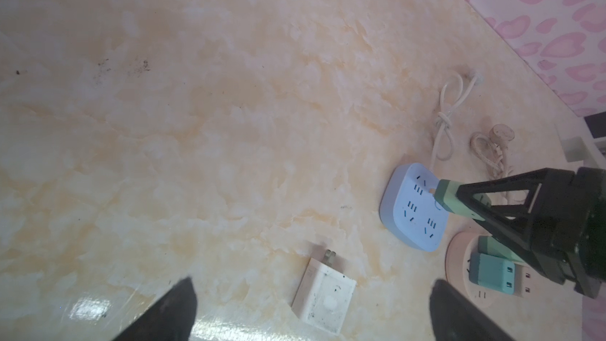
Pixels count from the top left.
When laying out callouts, which side of the strip, right or left, is farther from the gripper? -> right
Suppose the strip was the goal and the gripper had been traveling to the right as the camera sees it. Has it stopped short or overshot? -> stopped short
